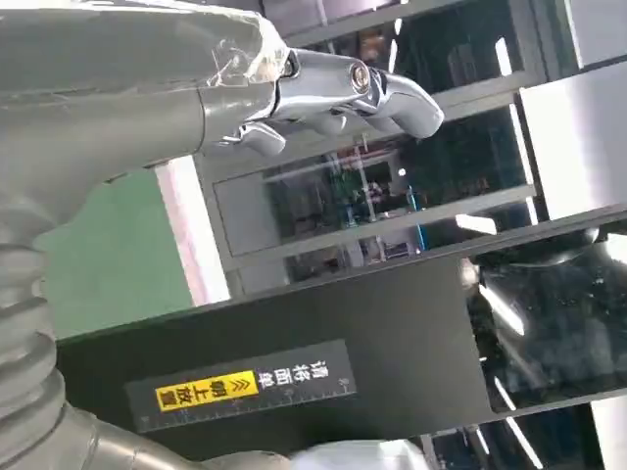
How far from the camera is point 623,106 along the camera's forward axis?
6.367 ft

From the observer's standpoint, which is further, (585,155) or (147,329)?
(585,155)

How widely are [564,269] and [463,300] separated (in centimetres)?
8.0

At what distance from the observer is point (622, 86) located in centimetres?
193.4

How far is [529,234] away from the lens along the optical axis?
0.319 metres

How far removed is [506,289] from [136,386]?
330mm

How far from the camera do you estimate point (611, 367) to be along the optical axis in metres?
0.310

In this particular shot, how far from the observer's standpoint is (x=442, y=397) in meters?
0.336

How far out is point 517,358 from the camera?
323mm

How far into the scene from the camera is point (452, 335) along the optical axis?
331 mm

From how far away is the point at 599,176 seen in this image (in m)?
2.005

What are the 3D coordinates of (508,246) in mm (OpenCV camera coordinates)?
(153, 9, 320)

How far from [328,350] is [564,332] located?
188 millimetres

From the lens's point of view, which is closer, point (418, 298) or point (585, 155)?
point (418, 298)

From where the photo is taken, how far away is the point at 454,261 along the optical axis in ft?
1.071

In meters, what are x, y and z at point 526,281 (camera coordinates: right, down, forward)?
(0.167, 0.036, 0.319)

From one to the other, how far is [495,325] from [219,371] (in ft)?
0.768

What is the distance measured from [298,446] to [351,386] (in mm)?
74

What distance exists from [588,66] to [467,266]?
2.224m

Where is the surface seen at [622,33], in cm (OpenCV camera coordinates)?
(147.7, -96.4, 190.8)
